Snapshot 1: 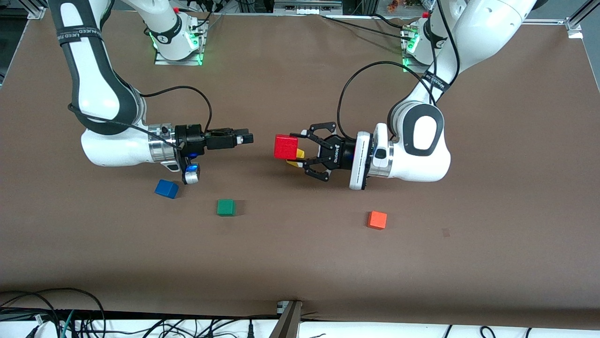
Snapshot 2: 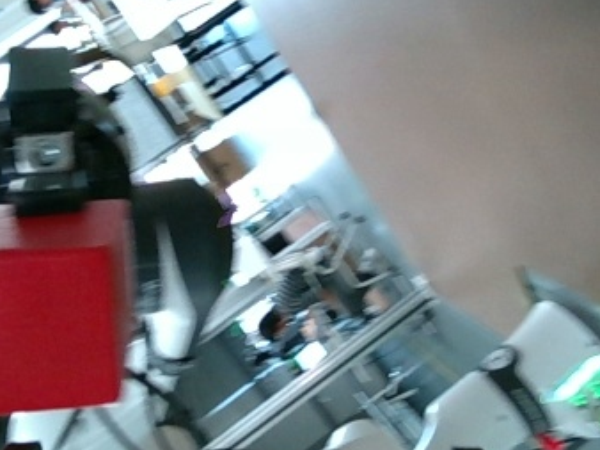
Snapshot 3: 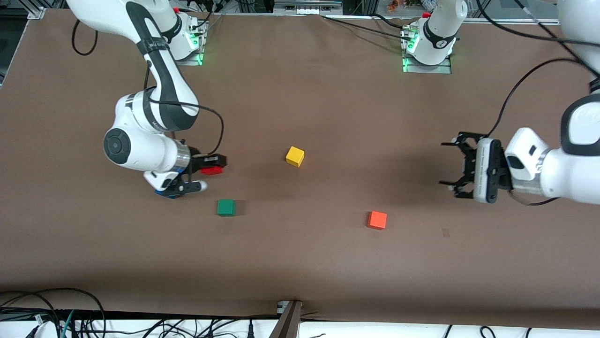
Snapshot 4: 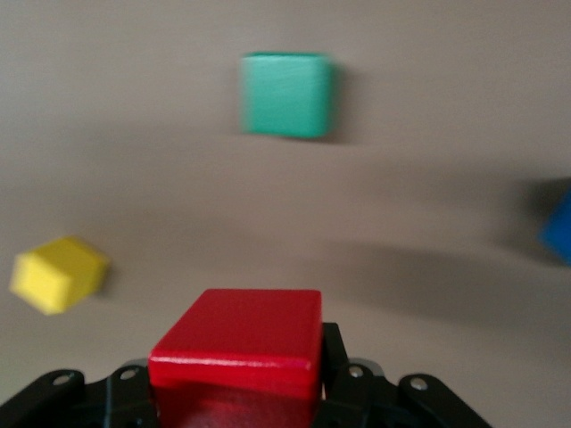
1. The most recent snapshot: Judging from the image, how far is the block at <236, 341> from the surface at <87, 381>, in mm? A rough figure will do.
425 mm
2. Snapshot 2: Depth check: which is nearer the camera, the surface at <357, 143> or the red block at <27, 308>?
the red block at <27, 308>
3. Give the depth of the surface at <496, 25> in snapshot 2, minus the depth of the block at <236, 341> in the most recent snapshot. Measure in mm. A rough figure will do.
545 mm
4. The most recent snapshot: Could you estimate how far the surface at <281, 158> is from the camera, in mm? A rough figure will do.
278 mm
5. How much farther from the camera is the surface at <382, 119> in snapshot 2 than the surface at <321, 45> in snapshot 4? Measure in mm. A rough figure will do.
890 mm
